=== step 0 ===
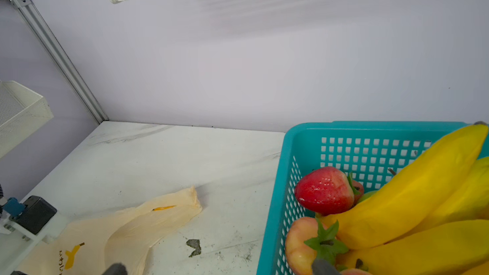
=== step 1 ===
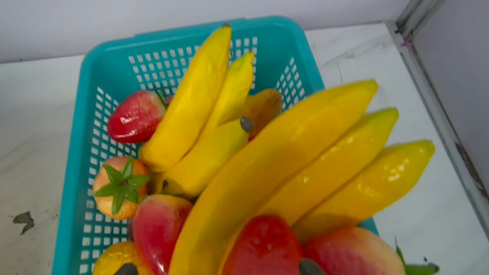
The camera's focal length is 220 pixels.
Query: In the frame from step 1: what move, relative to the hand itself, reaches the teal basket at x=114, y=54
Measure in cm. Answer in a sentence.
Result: It's 12.0 cm to the left, 5.6 cm up and 23.0 cm forward.
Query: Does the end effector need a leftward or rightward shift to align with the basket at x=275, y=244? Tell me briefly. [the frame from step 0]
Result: The basket at x=275, y=244? right.
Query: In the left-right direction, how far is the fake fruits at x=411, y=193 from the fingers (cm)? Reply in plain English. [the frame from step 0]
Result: 17.0 cm to the right to line up with the fake fruits at x=411, y=193.
